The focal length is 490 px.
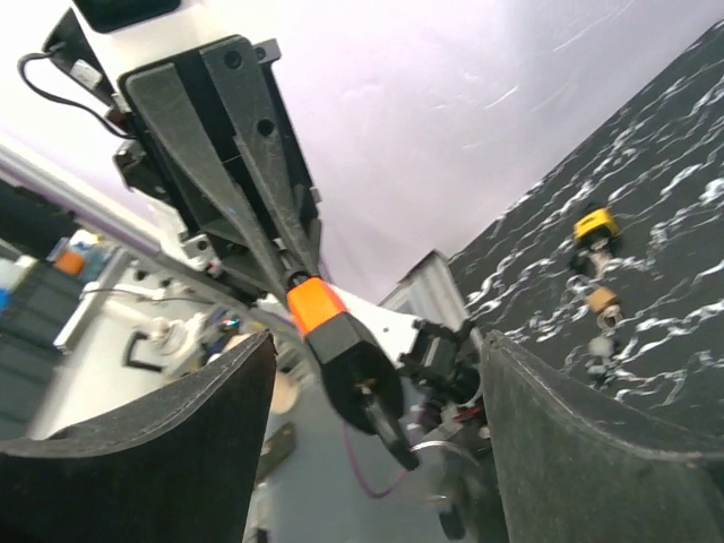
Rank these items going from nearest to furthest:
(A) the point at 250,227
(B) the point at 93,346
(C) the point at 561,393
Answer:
(C) the point at 561,393
(A) the point at 250,227
(B) the point at 93,346

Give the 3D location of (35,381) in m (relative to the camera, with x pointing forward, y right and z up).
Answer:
(2.352, -1.534, -0.520)

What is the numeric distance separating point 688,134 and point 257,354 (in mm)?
740

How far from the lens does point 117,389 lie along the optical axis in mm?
2676

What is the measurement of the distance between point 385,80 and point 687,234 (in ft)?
1.54

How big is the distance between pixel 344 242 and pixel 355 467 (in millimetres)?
386

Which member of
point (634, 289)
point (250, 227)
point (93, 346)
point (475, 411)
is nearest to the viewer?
point (250, 227)

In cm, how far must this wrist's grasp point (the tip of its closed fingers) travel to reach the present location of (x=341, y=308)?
2.0

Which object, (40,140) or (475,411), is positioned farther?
(40,140)

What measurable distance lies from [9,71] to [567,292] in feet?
2.63

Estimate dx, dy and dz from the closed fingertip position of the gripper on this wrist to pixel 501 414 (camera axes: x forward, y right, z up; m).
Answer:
(-0.031, 0.036, -0.016)

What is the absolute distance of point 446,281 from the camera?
870mm

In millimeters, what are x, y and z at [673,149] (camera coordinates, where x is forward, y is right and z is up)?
(654, 430, 168)

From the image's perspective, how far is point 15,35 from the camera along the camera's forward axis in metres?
0.64

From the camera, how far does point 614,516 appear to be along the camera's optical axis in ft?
0.20

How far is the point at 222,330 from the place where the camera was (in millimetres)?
1403

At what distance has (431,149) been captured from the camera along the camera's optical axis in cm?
81.9

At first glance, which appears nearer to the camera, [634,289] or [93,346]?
[634,289]

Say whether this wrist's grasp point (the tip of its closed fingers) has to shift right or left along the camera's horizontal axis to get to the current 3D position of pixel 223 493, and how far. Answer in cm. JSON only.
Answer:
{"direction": "left", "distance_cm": 2.7}

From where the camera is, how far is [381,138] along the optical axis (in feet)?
2.62

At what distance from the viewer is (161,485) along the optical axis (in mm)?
73

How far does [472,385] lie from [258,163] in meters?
0.50

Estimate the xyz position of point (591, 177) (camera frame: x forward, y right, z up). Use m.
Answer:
(0.744, 0.356, 0.147)

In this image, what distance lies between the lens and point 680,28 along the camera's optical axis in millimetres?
742

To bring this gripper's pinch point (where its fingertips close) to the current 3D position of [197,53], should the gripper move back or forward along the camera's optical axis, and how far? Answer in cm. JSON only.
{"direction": "forward", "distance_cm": 7.1}

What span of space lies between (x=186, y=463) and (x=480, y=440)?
608 millimetres

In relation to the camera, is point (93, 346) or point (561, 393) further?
point (93, 346)
